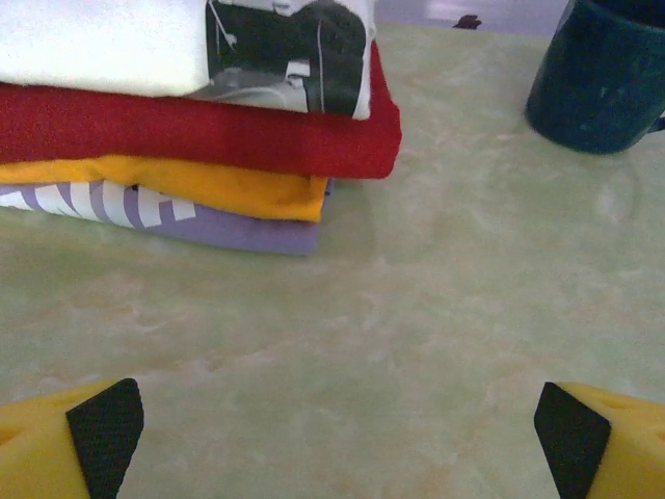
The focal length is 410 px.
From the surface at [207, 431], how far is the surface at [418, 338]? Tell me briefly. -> Around 9.6 centimetres.
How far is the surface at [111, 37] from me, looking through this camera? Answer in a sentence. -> It's roughly 14.7 centimetres from the lens.
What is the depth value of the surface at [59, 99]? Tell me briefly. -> Roughly 16.5 centimetres.
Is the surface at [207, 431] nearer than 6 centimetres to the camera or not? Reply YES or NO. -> NO
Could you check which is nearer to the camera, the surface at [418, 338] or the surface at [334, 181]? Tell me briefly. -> The surface at [418, 338].
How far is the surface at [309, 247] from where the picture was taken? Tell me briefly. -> Maybe 20.1 centimetres.
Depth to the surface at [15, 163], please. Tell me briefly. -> Somewhere near 18.9 centimetres.
